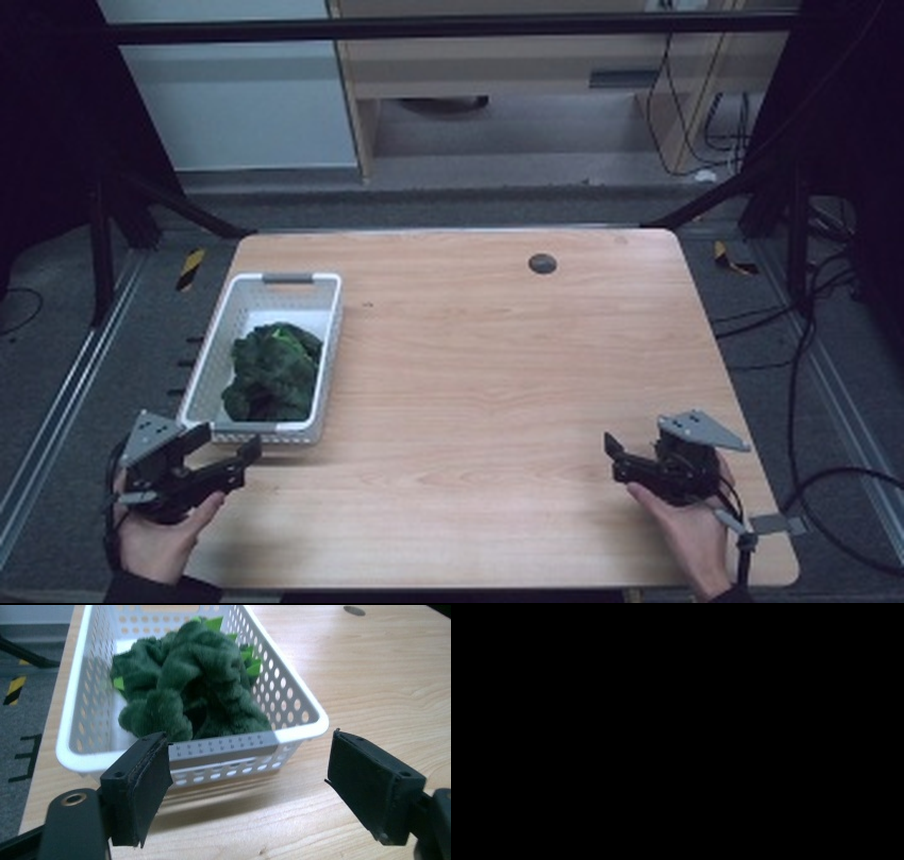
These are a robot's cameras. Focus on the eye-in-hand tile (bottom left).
From where the picture was taken, the white perforated basket near (298,695) is about 0.191m away.
The range from the camera to the point at (92,707) is 0.181m.
By my estimate, the point at (18,776) is 0.772m from the camera.
The estimated distance from the point at (158,842) to the white perforated basket near (298,695) is 0.158m.
The point at (186,833) lies at a distance from the point at (2,747) of about 1.011m.
Taking depth into account, the point at (50,659) and the point at (308,742) are 1.346m apart.
The camera is separated from the point at (186,833) by 0.178m.
From where the picture was taken, the point at (2,747) is about 0.827m away.
